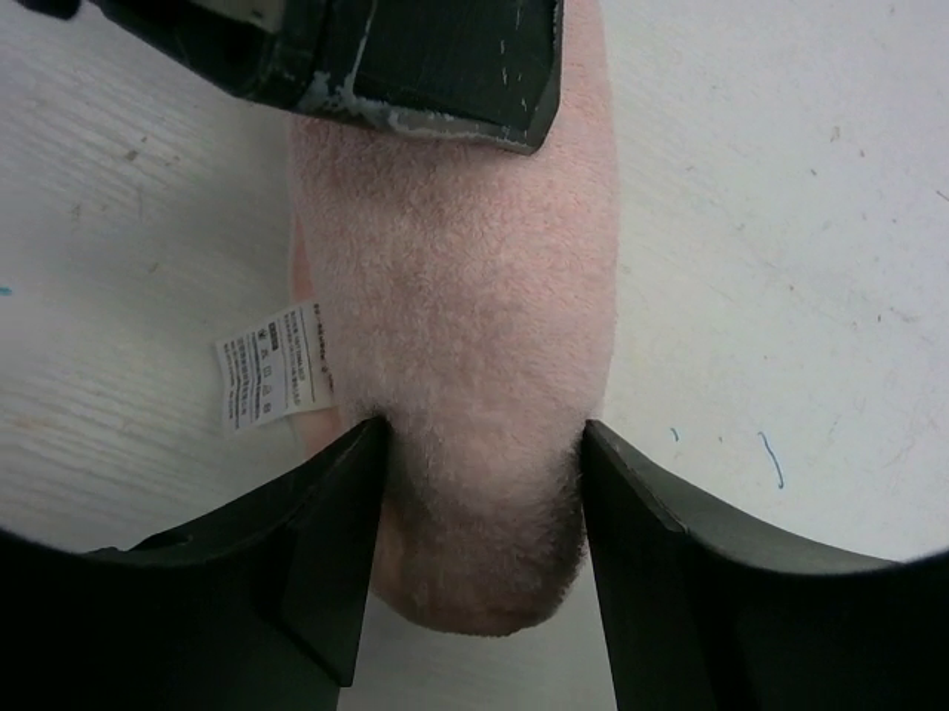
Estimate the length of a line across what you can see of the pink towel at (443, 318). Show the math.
Actual span ≈ 6.8 cm
Endpoints: (324, 321), (615, 316)
Apparent span = √((615 - 324)² + (321 - 316)²) = 291 px
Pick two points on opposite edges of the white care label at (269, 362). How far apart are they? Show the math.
Actual span ≈ 2.7 cm
Endpoints: (259, 324), (284, 415)
Apparent span = √((284 - 259)² + (415 - 324)²) = 94 px
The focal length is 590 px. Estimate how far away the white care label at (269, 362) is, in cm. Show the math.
Depth = focal length × actual span / apparent span = 590 × 2.7 / 94 = 16.9 cm
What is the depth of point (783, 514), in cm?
22.2
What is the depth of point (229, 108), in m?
0.17
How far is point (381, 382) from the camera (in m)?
0.13
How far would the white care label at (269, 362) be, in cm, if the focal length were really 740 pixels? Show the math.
Depth = focal length × actual span / apparent span = 740 × 2.7 / 94 = 21.3 cm
